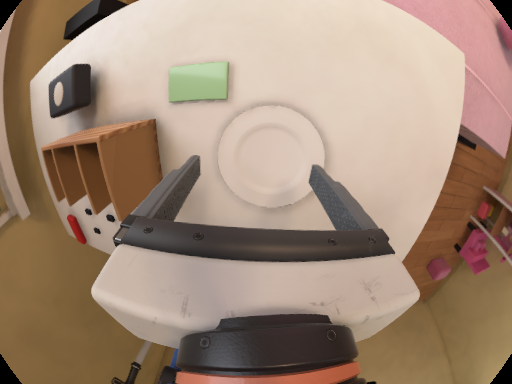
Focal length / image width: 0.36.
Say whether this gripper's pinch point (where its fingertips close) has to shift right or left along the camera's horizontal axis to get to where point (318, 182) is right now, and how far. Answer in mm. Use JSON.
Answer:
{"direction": "right", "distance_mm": 65}

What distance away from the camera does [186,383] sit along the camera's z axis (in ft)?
0.083

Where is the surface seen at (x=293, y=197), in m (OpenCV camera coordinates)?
(0.063, 0.009, 0.303)

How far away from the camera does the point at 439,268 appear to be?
3.923 ft

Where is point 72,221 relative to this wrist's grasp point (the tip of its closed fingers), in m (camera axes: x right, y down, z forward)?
(-0.663, 0.133, 0.207)

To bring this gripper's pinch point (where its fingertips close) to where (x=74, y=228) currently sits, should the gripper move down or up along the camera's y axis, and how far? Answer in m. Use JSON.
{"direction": "down", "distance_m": 0.162}

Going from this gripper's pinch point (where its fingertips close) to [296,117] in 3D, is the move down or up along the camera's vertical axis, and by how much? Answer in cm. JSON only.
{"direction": "up", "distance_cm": 8.0}

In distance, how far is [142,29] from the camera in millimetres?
183

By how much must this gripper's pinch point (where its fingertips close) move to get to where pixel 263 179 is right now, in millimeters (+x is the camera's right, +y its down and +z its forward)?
(12, 6, 90)

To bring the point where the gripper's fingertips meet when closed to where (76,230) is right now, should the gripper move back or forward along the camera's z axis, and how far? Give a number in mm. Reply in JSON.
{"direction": "forward", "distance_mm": 226}

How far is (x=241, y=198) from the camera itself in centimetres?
31.4

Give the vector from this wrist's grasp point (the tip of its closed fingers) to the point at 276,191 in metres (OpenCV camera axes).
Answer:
(0.034, 0.026, 0.096)

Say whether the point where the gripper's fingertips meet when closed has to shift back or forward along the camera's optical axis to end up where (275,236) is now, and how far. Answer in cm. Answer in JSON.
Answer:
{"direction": "back", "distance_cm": 13.0}

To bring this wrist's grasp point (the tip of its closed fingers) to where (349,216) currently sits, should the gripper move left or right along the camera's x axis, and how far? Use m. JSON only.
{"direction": "right", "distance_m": 0.067}

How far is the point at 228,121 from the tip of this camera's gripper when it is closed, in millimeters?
106

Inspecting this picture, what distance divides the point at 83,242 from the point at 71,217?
0.116 meters

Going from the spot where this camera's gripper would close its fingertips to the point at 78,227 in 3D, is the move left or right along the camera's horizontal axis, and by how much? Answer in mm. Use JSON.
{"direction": "left", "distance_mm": 662}

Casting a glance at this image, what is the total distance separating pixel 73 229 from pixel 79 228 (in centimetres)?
3.2

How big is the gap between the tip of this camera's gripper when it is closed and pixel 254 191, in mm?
102
